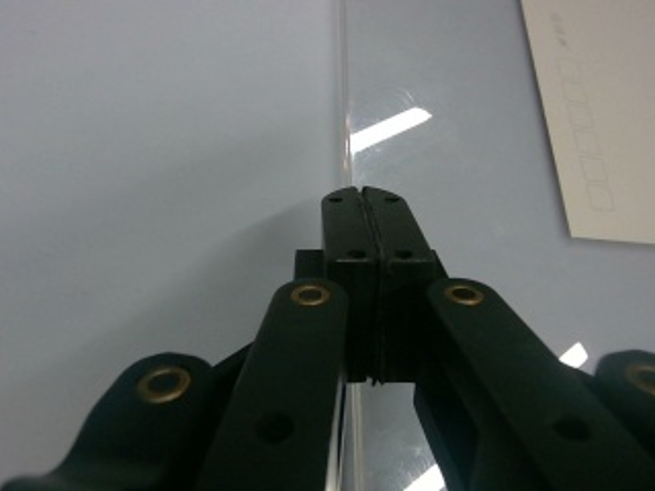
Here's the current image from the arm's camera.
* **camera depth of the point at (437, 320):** 7.5 cm
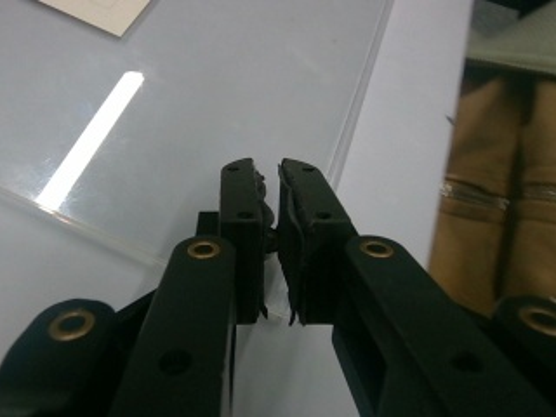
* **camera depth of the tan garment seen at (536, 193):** 15.8 cm
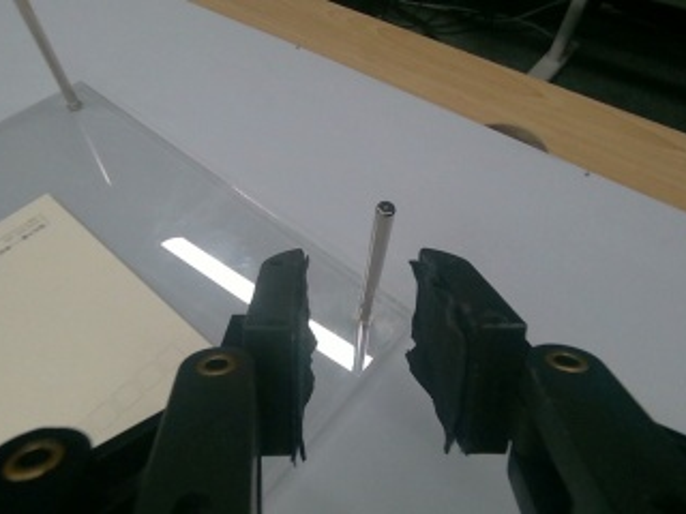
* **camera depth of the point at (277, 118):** 27.5 cm
